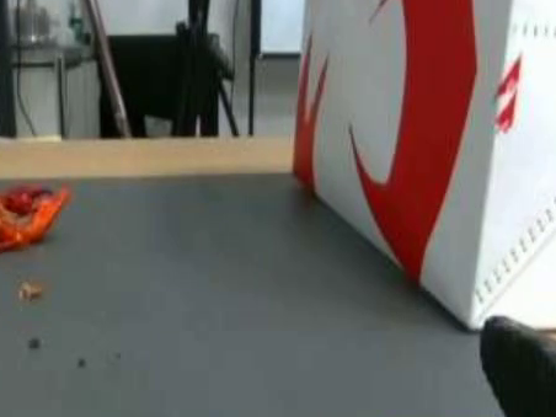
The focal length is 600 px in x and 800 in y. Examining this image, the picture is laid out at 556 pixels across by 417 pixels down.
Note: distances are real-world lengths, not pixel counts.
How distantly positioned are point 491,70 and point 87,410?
19.1cm

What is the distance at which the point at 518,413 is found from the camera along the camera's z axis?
115 mm

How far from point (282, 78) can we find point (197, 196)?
7.849 feet

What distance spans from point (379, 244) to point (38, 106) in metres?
1.728

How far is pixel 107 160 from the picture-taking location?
670mm

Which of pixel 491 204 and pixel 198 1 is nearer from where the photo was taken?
pixel 491 204

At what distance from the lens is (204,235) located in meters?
0.403

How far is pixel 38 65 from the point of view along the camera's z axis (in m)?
1.837

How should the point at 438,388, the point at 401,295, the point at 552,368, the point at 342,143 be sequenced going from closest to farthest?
the point at 552,368, the point at 438,388, the point at 401,295, the point at 342,143

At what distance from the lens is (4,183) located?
0.533m

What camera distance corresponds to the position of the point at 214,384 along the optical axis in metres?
0.228

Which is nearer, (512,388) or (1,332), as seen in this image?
(512,388)

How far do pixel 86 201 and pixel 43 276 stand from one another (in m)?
0.165

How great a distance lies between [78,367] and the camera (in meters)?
0.234

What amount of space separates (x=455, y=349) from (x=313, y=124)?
22.8 cm

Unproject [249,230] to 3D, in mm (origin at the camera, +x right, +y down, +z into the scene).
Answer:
(-21, 12, 411)

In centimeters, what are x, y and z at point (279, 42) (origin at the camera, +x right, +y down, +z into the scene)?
(-0.6, -52.6, 268.2)

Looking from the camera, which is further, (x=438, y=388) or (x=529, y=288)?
(x=529, y=288)

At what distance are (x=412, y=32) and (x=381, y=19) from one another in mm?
30

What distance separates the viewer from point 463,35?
28.3cm

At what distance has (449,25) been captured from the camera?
0.954 feet

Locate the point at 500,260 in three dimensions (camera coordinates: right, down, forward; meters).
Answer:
(0.094, 0.018, 0.276)

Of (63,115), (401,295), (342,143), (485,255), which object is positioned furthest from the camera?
(63,115)
